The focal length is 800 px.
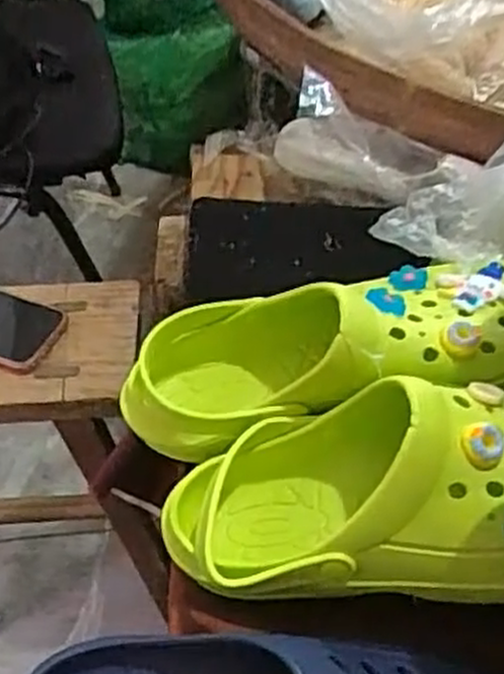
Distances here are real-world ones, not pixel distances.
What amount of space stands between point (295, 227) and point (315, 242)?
2.1 centimetres

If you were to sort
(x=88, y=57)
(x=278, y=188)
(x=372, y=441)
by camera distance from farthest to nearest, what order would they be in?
(x=88, y=57) → (x=278, y=188) → (x=372, y=441)

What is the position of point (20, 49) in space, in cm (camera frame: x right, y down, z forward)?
(-34.5, -42.7, 122.7)

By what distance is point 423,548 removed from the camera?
410 millimetres

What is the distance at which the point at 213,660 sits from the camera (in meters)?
0.428

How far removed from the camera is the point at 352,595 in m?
0.445

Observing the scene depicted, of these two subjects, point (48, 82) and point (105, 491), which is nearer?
point (105, 491)

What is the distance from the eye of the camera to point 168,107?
1.827m

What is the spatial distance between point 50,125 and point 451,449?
95.7 centimetres

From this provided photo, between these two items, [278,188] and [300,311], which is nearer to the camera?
[300,311]

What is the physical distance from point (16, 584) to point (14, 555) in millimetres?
43

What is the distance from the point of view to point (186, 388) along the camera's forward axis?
0.570m

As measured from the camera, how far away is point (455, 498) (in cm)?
40.7

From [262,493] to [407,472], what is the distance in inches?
4.80

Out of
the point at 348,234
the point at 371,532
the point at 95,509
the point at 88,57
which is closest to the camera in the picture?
the point at 371,532

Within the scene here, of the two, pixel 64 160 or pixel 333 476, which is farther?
pixel 64 160

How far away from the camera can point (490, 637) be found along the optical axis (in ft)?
1.388

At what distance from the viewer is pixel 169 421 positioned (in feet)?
1.652

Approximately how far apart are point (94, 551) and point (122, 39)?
1172mm

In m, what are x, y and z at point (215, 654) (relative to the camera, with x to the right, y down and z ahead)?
(-0.020, 0.175, 0.430)

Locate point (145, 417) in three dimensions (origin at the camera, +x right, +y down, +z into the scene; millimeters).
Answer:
(-69, 53, 516)

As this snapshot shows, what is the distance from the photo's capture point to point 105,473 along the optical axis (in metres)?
0.641

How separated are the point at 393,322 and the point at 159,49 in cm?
142.4
